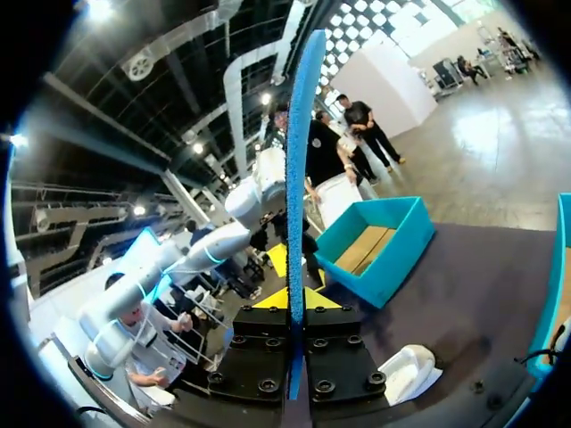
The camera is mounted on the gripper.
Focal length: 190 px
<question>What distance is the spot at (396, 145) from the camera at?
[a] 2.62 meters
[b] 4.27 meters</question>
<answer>b</answer>
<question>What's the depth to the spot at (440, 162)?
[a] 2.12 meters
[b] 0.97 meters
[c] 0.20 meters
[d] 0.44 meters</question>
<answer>a</answer>
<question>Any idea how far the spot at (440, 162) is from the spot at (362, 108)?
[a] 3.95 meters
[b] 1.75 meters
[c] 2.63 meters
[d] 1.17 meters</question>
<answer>b</answer>
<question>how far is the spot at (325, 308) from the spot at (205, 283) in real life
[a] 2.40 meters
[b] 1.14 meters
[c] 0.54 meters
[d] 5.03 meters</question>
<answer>d</answer>
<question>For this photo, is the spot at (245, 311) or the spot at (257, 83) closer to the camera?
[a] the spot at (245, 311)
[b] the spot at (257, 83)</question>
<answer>a</answer>
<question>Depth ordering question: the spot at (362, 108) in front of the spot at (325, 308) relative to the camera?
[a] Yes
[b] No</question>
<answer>b</answer>
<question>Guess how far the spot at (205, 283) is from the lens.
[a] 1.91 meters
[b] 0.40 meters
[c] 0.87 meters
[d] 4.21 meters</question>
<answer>d</answer>
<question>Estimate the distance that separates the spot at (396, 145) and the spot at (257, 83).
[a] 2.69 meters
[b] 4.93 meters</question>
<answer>b</answer>
